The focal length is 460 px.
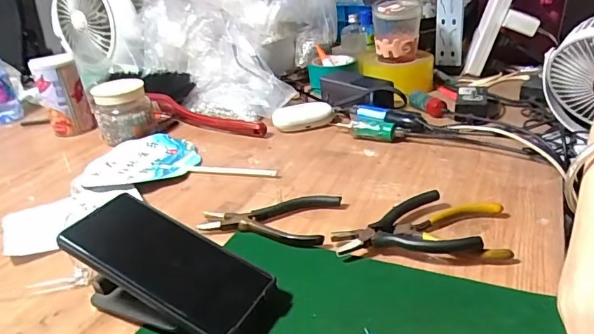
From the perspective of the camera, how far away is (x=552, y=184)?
49.3cm

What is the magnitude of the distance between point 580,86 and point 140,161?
1.887 ft

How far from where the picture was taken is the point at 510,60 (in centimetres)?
81.2

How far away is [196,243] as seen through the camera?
39.0 centimetres

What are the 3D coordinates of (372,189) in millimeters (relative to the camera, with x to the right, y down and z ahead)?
(86, 25, 514)

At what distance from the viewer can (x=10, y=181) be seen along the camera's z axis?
0.64 m

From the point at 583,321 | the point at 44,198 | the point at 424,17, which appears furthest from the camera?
the point at 424,17

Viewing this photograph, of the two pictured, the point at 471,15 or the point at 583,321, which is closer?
the point at 583,321

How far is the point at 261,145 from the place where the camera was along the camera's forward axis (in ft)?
2.17

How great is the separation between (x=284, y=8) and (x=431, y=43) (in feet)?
0.95

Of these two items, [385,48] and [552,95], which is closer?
[552,95]

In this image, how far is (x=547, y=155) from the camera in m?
0.52

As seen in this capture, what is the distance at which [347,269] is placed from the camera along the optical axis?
0.41 m

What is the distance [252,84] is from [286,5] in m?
0.22

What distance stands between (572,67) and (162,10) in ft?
2.27

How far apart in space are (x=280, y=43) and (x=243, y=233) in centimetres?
52.9

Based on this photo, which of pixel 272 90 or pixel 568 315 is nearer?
pixel 568 315

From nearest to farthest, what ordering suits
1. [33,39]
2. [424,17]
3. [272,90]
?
1. [272,90]
2. [424,17]
3. [33,39]

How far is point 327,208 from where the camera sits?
492mm

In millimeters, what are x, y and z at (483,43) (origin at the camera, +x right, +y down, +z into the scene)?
(333, -220, 796)

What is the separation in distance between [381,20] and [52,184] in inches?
21.45

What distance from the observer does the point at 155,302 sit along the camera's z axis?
0.34 m

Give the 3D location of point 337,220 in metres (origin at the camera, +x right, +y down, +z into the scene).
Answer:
(0.043, 0.056, 0.477)
